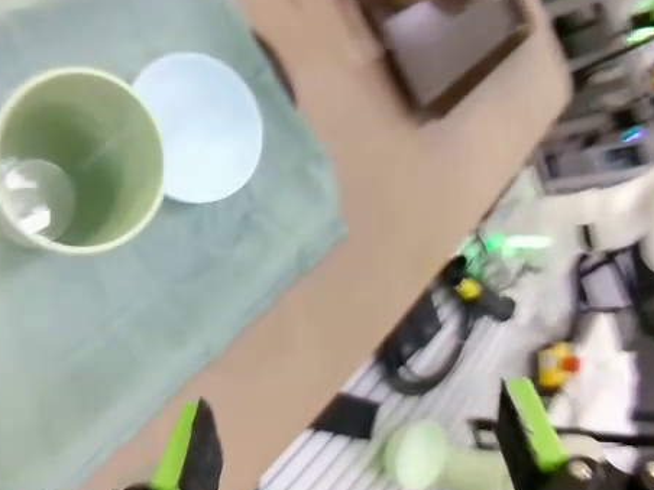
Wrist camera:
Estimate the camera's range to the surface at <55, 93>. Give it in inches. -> 9.1 inches
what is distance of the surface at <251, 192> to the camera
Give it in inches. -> 18.0 inches
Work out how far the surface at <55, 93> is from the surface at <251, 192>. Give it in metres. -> 0.237 metres
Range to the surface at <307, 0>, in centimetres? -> 52.0 centimetres
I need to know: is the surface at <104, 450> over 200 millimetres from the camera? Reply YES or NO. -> YES
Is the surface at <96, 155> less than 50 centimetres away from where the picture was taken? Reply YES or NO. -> YES
